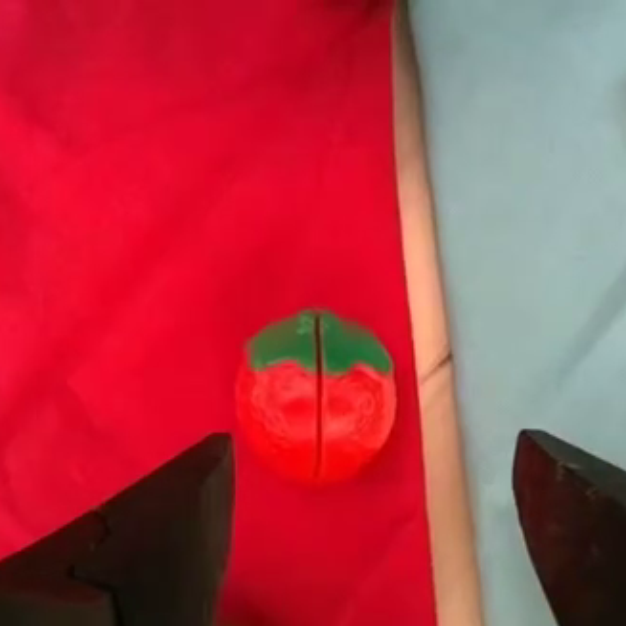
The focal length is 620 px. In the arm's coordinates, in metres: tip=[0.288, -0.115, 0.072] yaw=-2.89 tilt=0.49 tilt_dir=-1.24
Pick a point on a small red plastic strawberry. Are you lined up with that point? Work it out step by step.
Small red plastic strawberry: pixel (316, 397)
Spot straight below the gripper: (352, 454)
Error right in the image ~ -0.009 m
Error up in the image ~ 0.014 m
Image right, in the arm's axes = (cos(yaw), sin(yaw)) = (cos(-2.89), sin(-2.89)) = (-0.969, -0.249)
Image up, in the arm's axes = (-sin(yaw), cos(yaw)) = (0.249, -0.969)
Move = error right * image right + error up * image up = -0.009 * (-0.969, -0.249) + 0.014 * (0.249, -0.969) = (0.012, -0.011) m
Goal = tip + move = (0.288, -0.115) + (0.012, -0.011) = (0.300, -0.126) m
Length of the move = sqrt(0.012**2 + (-0.011)**2) = 0.016 m
Lined up (within 0.02 m)? 0.016 < 0.02, so yes
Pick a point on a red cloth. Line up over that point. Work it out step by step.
Red cloth: pixel (29, 211)
Spot straight below the gripper: (352, 454)
Error right in the image ~ -0.105 m
Error up in the image ~ 0.079 m
Image right, in the arm's axes = (cos(yaw), sin(yaw)) = (cos(-2.89), sin(-2.89)) = (-0.969, -0.249)
Image up, in the arm's axes = (-sin(yaw), cos(yaw)) = (0.249, -0.969)
Move = error right * image right + error up * image up = -0.105 * (-0.969, -0.249) + 0.079 * (0.249, -0.969) = (0.121, -0.050) m
Goal = tip + move = (0.288, -0.115) + (0.121, -0.050) = (0.409, -0.165) m
Length of the move = sqrt(0.121**2 + (-0.050)**2) = 0.131 m
Lined up to begin with (within 0.02 m)? 0.131 >= 0.02, so no
